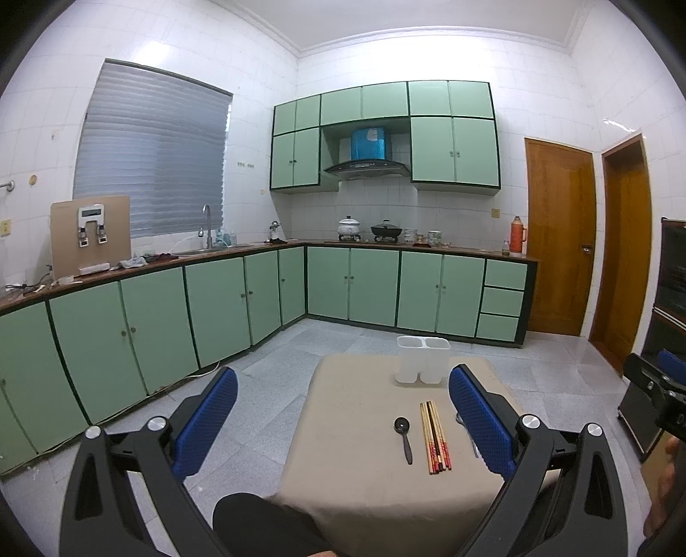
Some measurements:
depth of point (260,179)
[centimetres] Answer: 256.2
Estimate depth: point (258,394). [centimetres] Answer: 141.2
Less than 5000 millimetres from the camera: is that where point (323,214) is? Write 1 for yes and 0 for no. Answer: 1
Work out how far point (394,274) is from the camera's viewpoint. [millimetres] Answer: 2245
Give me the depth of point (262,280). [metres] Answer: 2.005
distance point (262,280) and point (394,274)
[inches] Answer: 43.5
